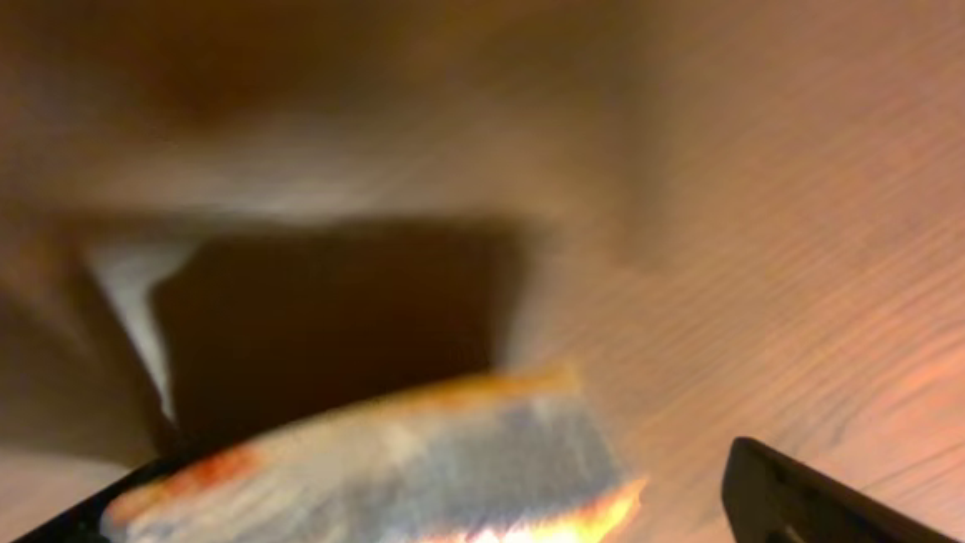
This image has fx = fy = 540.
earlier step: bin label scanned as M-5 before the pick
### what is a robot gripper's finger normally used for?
It's used to grasp and hold objects.

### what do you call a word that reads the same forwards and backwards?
It's called a palindrome.

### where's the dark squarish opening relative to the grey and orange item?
It's just above the grey and orange item in the image.

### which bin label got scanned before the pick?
The bin label scanned was M-5.

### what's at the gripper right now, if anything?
a blurry, crinkly-looking grey and orange item

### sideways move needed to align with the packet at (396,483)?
8 millimeters left

